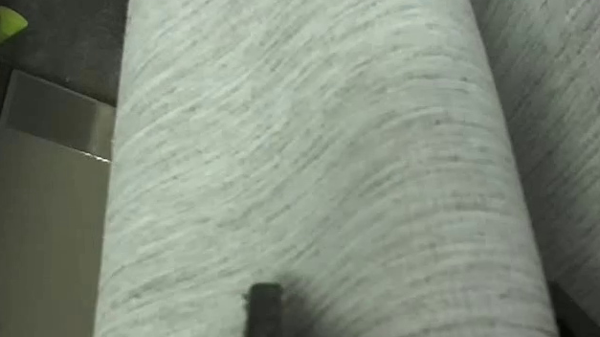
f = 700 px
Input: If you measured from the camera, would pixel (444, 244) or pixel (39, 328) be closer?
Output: pixel (444, 244)
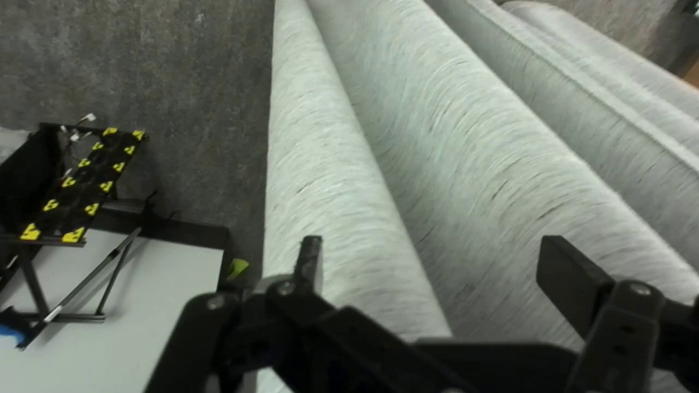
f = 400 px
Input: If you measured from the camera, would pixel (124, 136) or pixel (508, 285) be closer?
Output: pixel (508, 285)
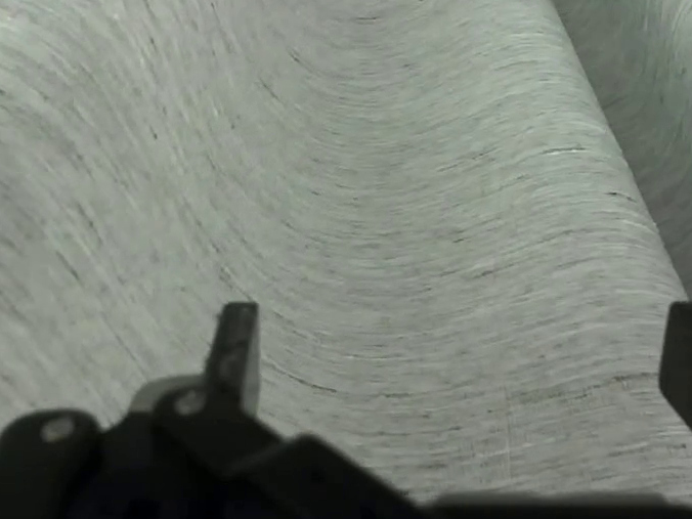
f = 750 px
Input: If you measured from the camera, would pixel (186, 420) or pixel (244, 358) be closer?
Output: pixel (186, 420)
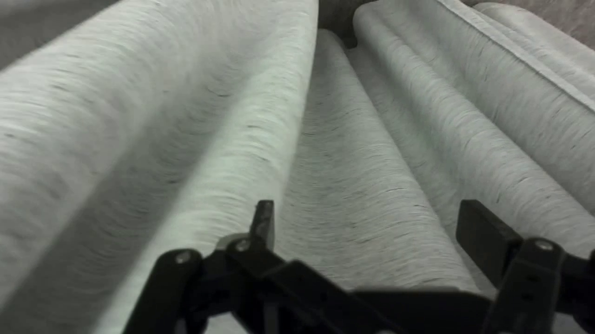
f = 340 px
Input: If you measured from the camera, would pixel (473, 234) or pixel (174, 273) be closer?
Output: pixel (174, 273)
